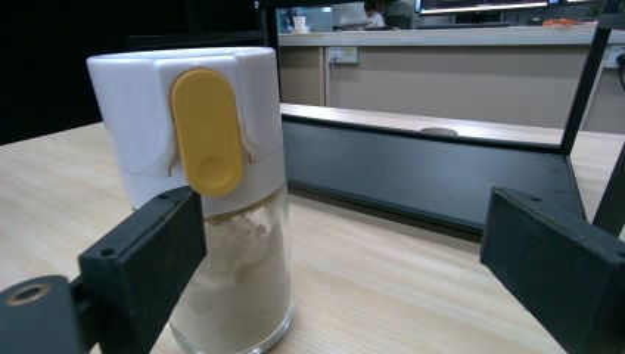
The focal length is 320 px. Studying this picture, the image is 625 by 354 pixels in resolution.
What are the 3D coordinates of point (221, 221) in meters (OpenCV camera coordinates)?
(-0.035, 0.017, 0.123)

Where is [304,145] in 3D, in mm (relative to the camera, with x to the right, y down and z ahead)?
(-9, -42, 404)

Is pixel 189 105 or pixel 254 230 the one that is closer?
pixel 189 105

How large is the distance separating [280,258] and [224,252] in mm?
31

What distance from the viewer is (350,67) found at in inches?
65.79

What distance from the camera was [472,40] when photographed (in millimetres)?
1313

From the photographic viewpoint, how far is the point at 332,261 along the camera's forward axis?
217 mm

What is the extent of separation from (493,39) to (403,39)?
14.46 inches

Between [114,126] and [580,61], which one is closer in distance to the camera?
[114,126]

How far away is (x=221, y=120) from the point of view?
105 mm

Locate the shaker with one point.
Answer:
[214,199]

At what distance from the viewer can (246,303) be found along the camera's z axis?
142mm

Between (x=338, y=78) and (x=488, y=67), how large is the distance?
0.726 m

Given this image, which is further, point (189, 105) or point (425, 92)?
point (425, 92)

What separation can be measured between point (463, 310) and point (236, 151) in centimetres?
15.2

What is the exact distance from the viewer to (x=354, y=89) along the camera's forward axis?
170.7 centimetres

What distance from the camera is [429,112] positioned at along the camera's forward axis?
5.032 ft

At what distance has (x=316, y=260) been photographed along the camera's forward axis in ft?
0.717
